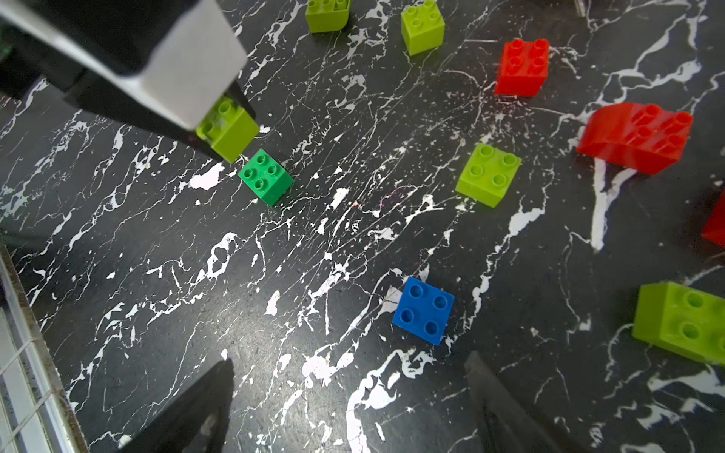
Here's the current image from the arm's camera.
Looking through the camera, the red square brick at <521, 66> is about 198 mm away.
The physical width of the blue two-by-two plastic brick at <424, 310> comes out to 32 mm.
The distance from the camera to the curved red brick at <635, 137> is 165 mm.
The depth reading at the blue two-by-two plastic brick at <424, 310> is 166 mm.
